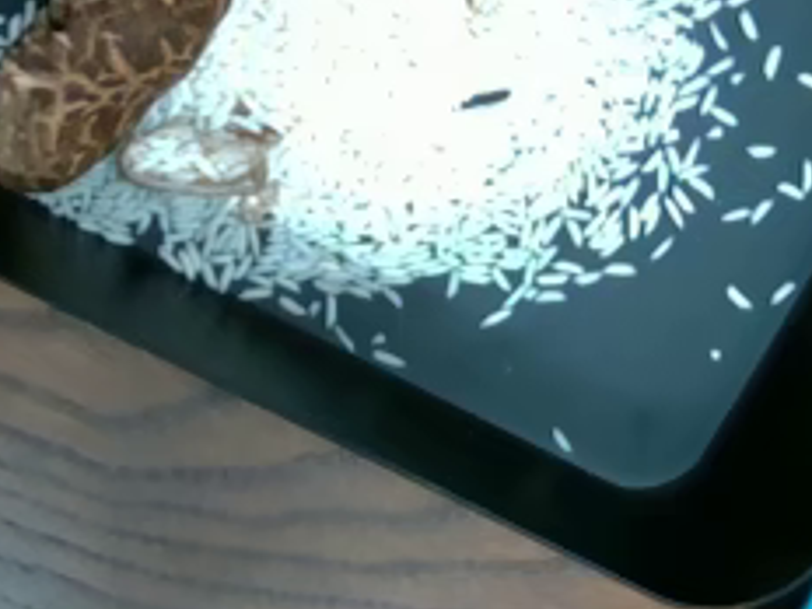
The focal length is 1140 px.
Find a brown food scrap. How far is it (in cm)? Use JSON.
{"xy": [113, 19], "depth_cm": 19.9}
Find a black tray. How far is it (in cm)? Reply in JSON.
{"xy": [705, 526], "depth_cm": 24.2}
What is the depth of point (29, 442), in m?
0.25
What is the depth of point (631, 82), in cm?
22.9
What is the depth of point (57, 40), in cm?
20.0
